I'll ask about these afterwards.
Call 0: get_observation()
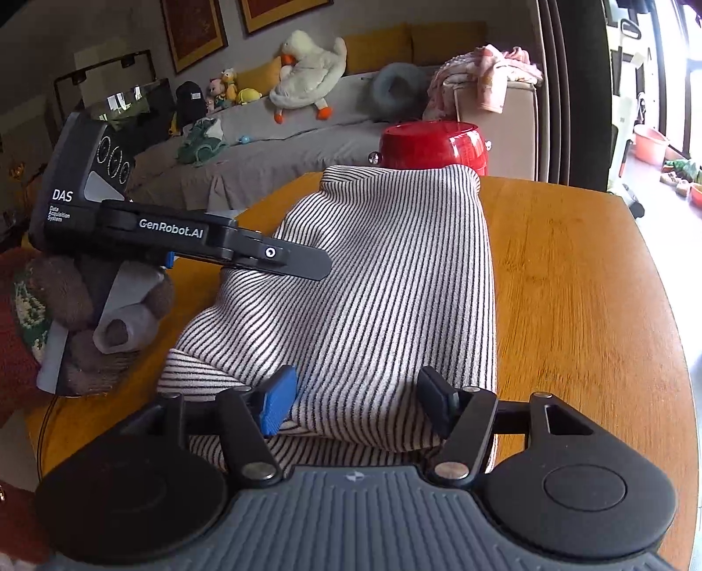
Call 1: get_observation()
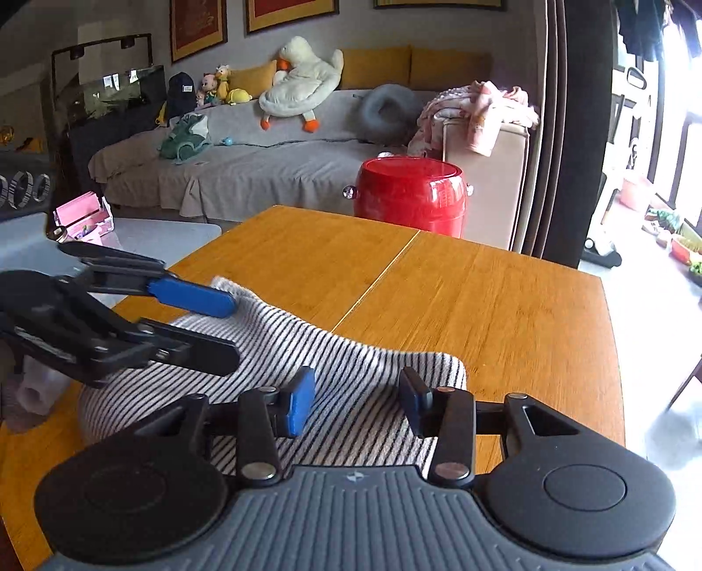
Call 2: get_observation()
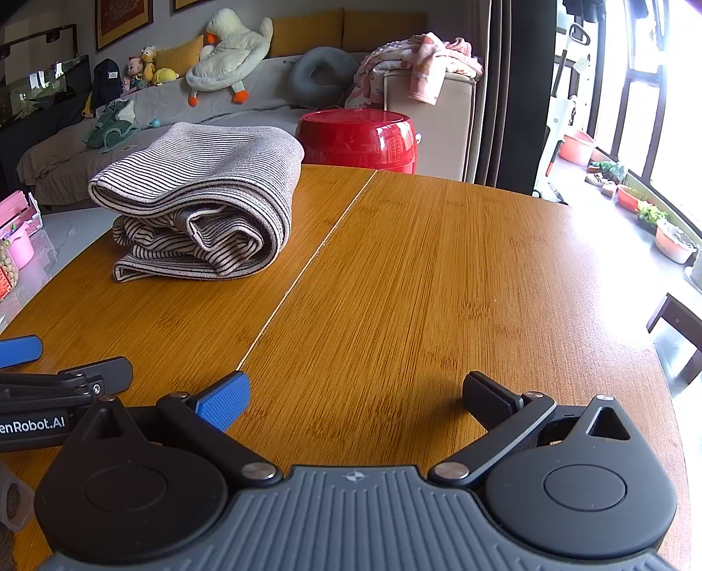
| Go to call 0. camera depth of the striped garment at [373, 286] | 21.0 cm |
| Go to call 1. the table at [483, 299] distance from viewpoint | 32.6 cm |
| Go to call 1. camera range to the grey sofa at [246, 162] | 130.5 cm |
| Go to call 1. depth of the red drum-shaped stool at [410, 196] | 63.0 cm |
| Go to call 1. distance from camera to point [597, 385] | 21.9 cm |
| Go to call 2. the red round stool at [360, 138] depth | 55.1 cm |
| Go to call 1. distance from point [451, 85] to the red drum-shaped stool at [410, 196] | 115.4 cm |
